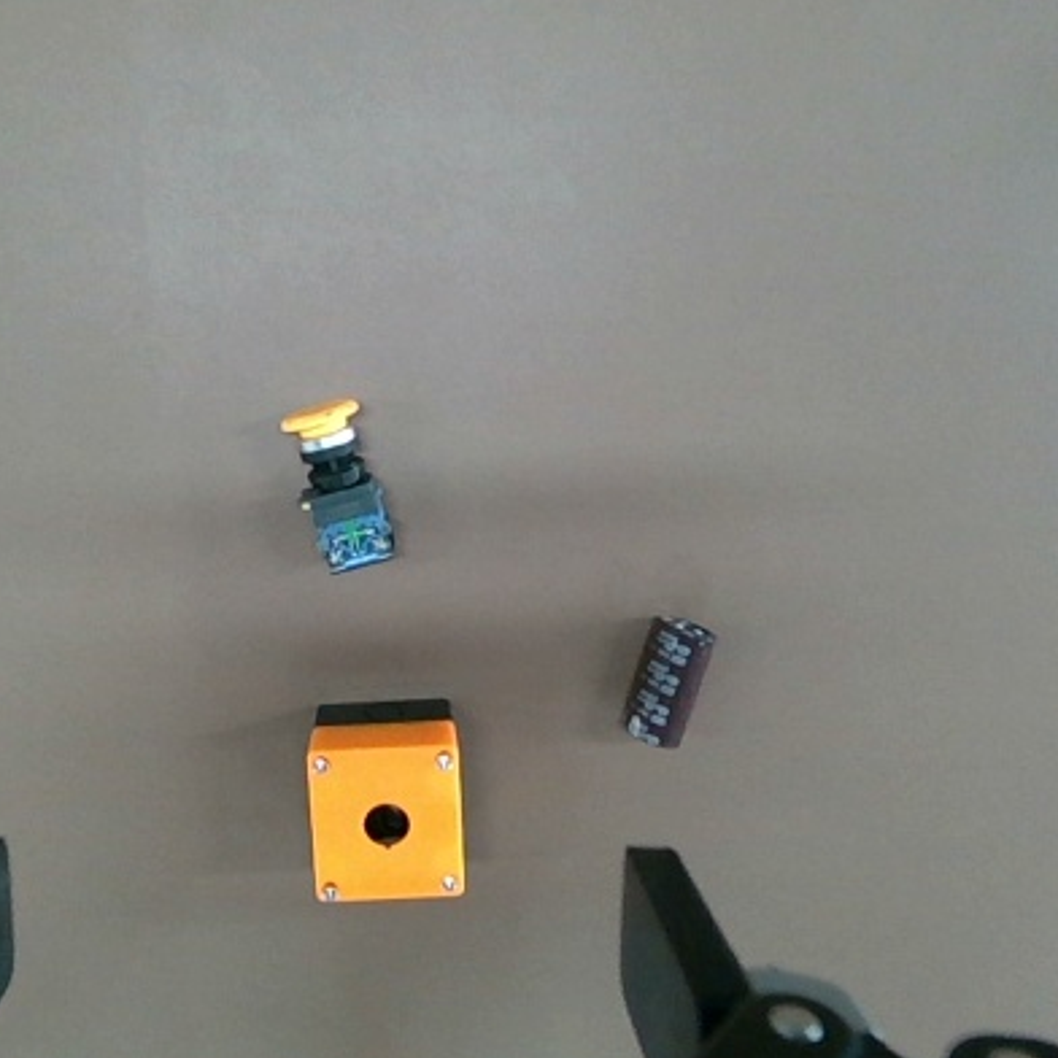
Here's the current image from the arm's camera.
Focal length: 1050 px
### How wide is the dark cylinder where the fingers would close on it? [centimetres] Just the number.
3.3

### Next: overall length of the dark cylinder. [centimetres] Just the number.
6.5

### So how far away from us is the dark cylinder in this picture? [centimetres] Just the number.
52.2

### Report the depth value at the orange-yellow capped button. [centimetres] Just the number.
50.5

